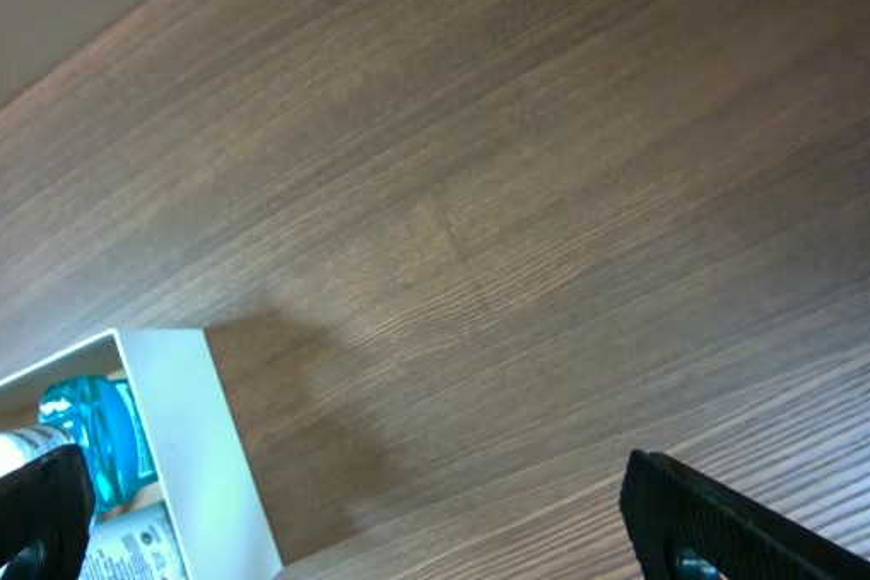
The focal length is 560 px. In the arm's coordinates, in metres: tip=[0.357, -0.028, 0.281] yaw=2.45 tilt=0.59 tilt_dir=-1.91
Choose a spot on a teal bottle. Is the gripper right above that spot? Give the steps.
Teal bottle: pixel (86, 406)
Where the gripper would land: (468, 375)
Gap right in the picture ≈ -0.200 m
Gap up in the picture ≈ -0.015 m
Picture right, in the arm's axes = (cos(yaw), sin(yaw)) = (cos(2.45), sin(2.45)) = (-0.770, 0.638)
Picture up, in the arm's axes = (-sin(yaw), cos(yaw)) = (-0.638, -0.770)
Move = gap right * picture right + gap up * picture up = -0.200 * (-0.770, 0.638) + (-0.015) * (-0.638, -0.770) = (0.164, -0.116) m
Goal = tip + move = (0.357, -0.028) + (0.164, -0.116) = (0.521, -0.144) m
Distance to move = sqrt(0.164^2 + (-0.116)^2) = 0.201 m
Lined up (within 0.02 m)? 0.201 >= 0.02, so no
